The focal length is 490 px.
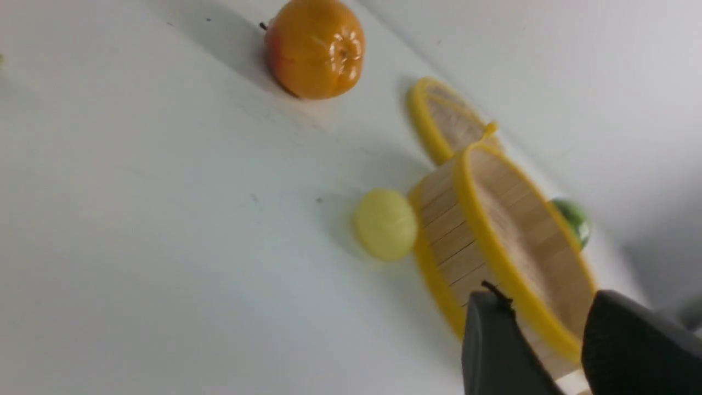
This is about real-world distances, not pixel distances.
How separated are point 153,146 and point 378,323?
171 millimetres

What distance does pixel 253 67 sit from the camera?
15.46 inches

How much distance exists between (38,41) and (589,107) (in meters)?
0.822

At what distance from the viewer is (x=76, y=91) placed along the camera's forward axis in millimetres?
252

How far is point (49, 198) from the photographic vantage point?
20.7 cm

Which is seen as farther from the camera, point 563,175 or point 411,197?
point 563,175

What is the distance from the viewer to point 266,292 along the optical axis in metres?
0.263

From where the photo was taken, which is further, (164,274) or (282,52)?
(282,52)

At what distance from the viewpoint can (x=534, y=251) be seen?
21.22 inches

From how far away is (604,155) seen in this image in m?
0.925

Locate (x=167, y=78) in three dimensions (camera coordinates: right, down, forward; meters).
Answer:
(-0.116, -0.078, 0.311)

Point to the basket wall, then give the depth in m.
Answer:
(442, 206), 0.407 m

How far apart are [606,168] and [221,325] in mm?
911

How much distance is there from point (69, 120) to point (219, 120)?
0.097 meters

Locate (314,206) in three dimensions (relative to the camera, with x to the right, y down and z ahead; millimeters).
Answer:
(-27, 2, 340)

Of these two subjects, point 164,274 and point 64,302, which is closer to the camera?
point 64,302

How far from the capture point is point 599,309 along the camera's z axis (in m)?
0.107

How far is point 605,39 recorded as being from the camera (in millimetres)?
763
